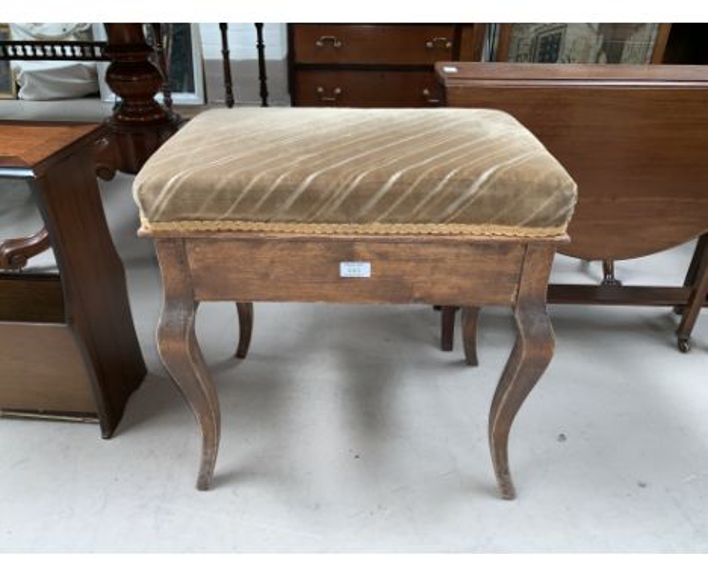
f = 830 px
> will need to grip the wooden stool frame located at (385, 286), how wide is it
(A) 85.4 cm
(B) 46.0 cm
B
> Need depth of the stool front leg located at (522, 357) from the camera.
(A) 194.3 cm
(B) 104.6 cm
(C) 360.9 cm
(D) 670.2 cm
B
> What's the actual width across the upholstered stool seat located at (354, 227)?
(A) 50.6 cm
(B) 105.8 cm
A
> Estimate the distance between the camera and the beige velvet cushion located at (354, 174).
(A) 184.7 cm
(B) 95.2 cm
(C) 358.2 cm
(D) 694.9 cm
B
> Along its longest axis, how long is the beige velvet cushion located at (354, 174)?
(A) 50.4 cm
(B) 269.2 cm
(C) 154.0 cm
(D) 88.1 cm
A
> how long is the thing, the stool front leg located at (522, 357)
(A) 49.3 cm
(B) 32.0 cm
B
